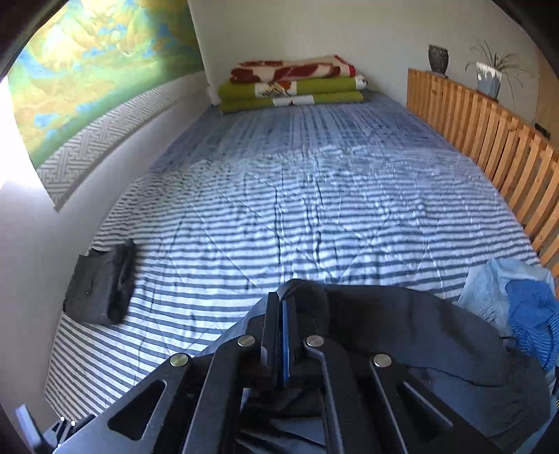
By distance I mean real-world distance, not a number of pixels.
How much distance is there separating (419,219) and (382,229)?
0.101 m

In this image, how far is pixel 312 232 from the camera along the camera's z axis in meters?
0.429

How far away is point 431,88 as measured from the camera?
2.230 ft

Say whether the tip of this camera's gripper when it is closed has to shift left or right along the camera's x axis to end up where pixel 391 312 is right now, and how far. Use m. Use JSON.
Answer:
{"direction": "right", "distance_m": 0.147}

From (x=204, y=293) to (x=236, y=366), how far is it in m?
0.352

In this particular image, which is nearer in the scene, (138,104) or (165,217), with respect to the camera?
(165,217)

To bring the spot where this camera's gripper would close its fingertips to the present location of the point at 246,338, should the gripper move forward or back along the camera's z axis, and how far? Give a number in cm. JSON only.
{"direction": "back", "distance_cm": 5.4}

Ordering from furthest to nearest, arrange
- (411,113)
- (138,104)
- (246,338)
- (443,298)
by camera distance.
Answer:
(411,113), (138,104), (443,298), (246,338)

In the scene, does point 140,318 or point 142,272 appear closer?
point 140,318

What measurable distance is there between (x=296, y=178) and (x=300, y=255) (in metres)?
0.247

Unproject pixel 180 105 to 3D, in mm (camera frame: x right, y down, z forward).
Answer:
(-611, -834, 1016)

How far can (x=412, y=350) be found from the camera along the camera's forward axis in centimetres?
21.5

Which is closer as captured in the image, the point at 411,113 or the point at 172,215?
the point at 172,215

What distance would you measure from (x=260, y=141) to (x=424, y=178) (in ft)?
1.942

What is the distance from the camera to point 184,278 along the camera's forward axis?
411 mm

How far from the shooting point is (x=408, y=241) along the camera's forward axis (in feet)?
1.217

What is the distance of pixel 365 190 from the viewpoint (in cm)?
48.4

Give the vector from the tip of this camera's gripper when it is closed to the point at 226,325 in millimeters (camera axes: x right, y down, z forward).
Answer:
(-93, 104, 209)

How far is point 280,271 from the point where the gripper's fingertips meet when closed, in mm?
260

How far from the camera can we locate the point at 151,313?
369 mm

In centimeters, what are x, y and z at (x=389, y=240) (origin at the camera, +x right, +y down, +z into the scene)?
(21.0, -0.4, 38.1)

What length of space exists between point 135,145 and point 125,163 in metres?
0.102

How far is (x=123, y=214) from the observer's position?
0.628 metres

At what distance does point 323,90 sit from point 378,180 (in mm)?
879

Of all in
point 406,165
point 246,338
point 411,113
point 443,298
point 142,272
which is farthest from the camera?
point 411,113

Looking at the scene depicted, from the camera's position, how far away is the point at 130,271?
41.6cm

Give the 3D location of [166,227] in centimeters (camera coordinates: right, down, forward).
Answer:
(-30.8, -4.1, 52.5)
